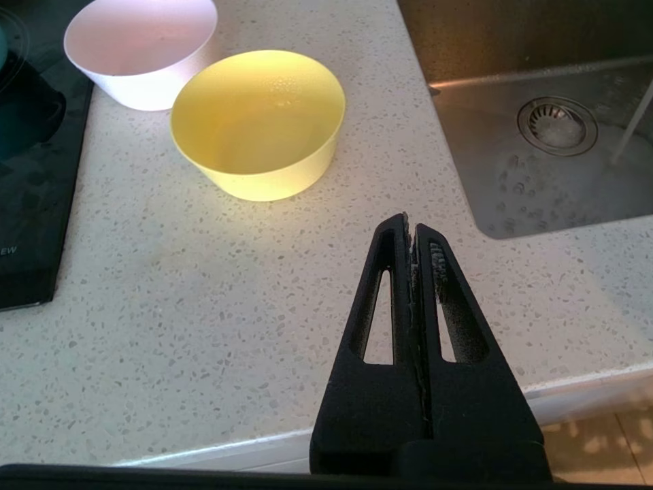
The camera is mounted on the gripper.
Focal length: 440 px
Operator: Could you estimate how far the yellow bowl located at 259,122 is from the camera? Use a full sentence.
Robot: The image puts the yellow bowl located at 259,122 at a depth of 35.8 cm.
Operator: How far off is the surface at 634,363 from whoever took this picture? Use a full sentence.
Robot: Looking through the camera, the surface at 634,363 is about 25.0 cm away.
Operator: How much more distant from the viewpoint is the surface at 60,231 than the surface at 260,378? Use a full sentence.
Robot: How much farther the surface at 60,231 is than the surface at 260,378 from the camera: 6.6 cm.
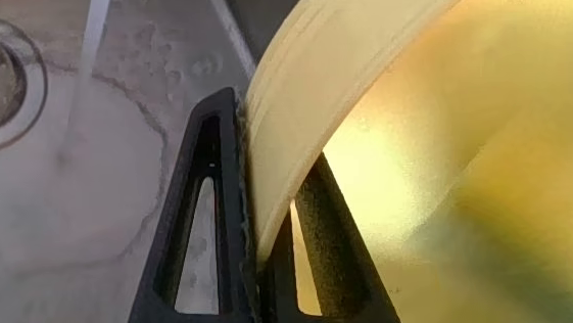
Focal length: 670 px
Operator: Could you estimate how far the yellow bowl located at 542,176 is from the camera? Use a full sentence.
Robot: The image puts the yellow bowl located at 542,176 at a depth of 17.1 cm.
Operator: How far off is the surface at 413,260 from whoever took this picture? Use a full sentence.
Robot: Looking through the camera, the surface at 413,260 is about 17.3 cm away.
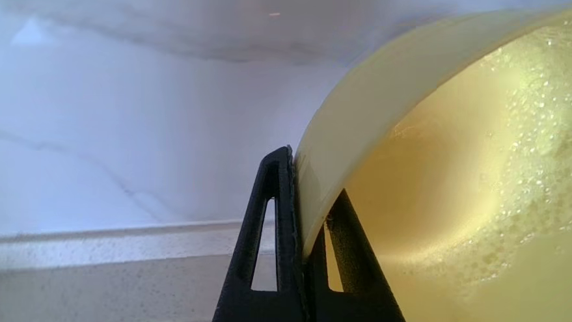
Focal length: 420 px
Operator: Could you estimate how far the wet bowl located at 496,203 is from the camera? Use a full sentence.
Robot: The image puts the wet bowl located at 496,203 at a depth of 16.4 cm.
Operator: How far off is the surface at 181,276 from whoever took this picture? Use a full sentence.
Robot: Looking through the camera, the surface at 181,276 is about 51.4 cm away.
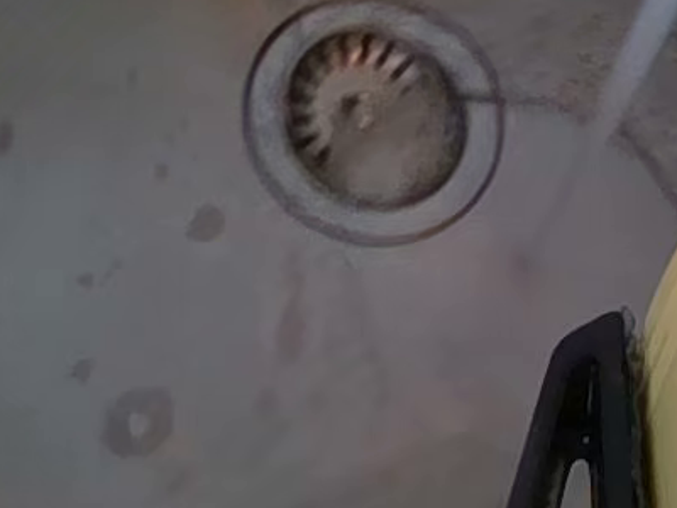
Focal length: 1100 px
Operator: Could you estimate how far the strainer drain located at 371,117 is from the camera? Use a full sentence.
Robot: The image puts the strainer drain located at 371,117 at a depth of 54.3 cm.
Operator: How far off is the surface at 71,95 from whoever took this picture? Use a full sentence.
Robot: Looking through the camera, the surface at 71,95 is about 53.9 cm away.
